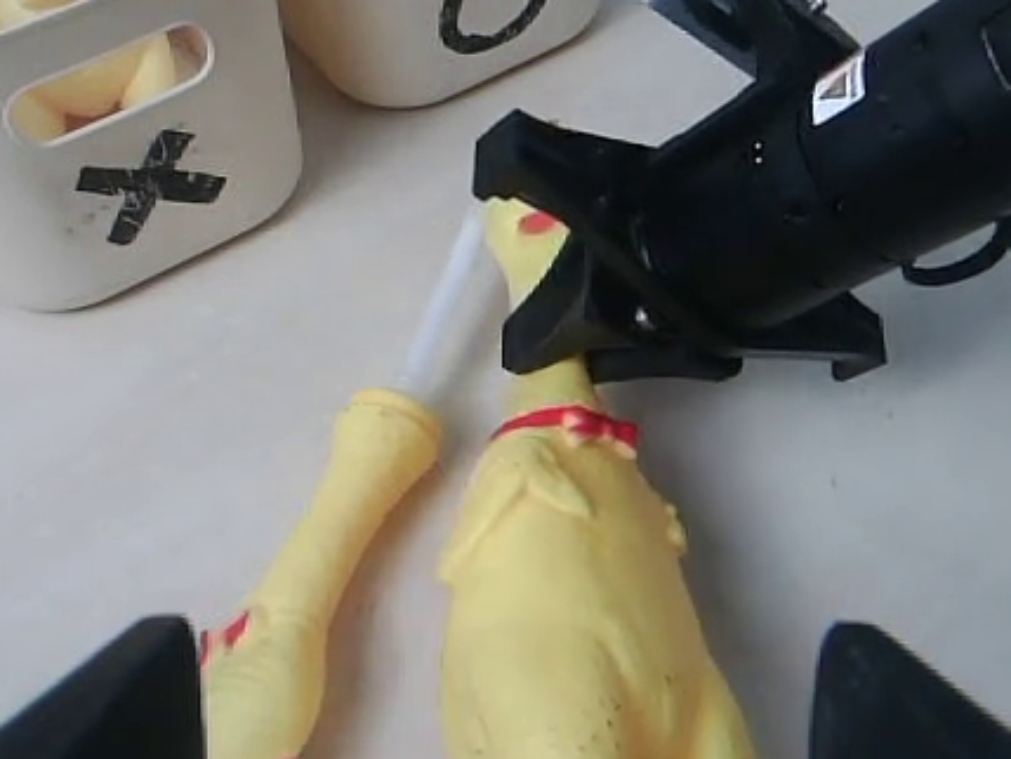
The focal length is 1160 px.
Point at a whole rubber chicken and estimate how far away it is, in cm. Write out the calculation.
Position in the image: (592, 720)
Opposite edges: (450, 756), (717, 671)
Apparent size = sqrt((717 - 450)^2 + (756 - 671)^2) = 280 px
True size: about 7.8 cm
Depth = focal length * true size / apparent size = 1160 * 7.8 / 280 = 32.3 cm
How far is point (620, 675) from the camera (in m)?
0.31
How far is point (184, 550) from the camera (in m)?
0.44
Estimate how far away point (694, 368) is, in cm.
39.4
